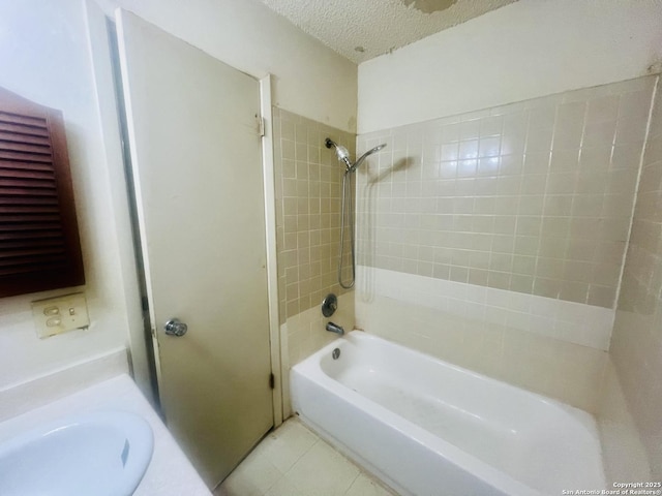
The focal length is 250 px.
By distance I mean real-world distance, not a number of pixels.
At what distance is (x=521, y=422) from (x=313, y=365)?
1.13 meters

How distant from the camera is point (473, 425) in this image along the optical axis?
141cm

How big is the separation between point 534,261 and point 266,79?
1.57m

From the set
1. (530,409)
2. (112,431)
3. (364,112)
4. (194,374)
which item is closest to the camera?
(112,431)

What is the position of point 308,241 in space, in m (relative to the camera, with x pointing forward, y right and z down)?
(1.50, -0.13, -0.04)

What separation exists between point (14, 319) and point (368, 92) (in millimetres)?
1920

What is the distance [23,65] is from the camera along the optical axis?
68 cm

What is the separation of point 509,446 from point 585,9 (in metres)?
1.99

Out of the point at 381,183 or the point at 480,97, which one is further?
the point at 381,183

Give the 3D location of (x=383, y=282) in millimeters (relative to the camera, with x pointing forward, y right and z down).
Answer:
(1776, 367, 243)

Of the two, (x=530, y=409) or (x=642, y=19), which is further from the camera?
(x=530, y=409)

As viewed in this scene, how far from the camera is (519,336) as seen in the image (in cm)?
133

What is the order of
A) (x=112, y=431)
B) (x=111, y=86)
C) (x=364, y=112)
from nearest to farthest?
(x=112, y=431), (x=111, y=86), (x=364, y=112)

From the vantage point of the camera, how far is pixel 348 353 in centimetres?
181

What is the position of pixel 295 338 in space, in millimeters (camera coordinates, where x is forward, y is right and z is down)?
(1505, -212, 539)

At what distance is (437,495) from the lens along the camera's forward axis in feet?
3.25

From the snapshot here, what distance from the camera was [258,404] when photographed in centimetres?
138

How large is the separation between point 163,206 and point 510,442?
6.33 ft

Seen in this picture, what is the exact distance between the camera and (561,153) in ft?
3.76

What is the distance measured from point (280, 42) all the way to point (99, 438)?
1671mm

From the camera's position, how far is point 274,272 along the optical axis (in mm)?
1330

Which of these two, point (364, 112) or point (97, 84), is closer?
point (97, 84)

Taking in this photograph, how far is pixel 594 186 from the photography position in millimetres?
1091
